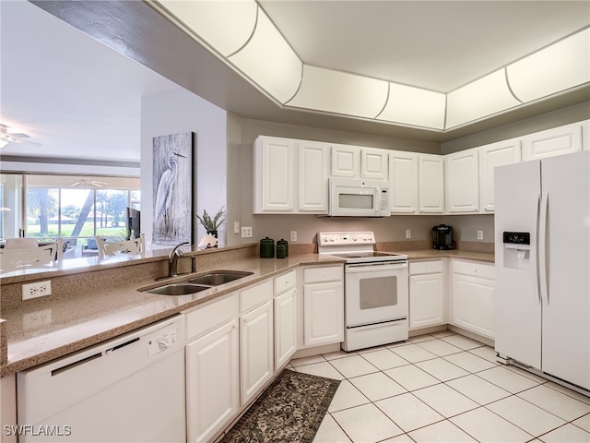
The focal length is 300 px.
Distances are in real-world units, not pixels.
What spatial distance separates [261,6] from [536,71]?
246 cm

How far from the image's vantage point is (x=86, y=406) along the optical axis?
100 cm

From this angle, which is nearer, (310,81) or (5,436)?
(5,436)

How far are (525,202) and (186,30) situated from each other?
111 inches

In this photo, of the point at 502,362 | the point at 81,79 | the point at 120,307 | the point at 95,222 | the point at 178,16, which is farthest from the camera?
the point at 95,222

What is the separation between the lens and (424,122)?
11.5ft

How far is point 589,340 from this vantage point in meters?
2.10

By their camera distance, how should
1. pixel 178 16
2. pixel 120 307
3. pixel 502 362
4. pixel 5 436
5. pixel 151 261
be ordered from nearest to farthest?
pixel 5 436, pixel 120 307, pixel 178 16, pixel 151 261, pixel 502 362

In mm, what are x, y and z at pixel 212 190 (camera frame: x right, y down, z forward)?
(-854, -319, 3105)

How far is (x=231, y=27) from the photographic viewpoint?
1940 millimetres

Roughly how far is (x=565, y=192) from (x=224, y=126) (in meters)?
2.96

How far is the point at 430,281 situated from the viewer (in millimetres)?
3346

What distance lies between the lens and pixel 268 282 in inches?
87.6

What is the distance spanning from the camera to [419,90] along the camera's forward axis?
11.0 ft

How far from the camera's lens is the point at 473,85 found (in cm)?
318

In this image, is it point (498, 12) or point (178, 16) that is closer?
point (178, 16)

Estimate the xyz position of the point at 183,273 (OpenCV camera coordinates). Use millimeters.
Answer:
(-823, 386, 2225)

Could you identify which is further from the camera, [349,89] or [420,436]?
[349,89]

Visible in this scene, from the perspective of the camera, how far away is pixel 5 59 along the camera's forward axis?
9.19 ft

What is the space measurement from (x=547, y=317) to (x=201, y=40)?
3.18 m

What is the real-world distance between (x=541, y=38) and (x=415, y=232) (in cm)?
236

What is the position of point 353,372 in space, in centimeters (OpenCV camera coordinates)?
(50, 129, 257)

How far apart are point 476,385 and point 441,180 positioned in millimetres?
2381
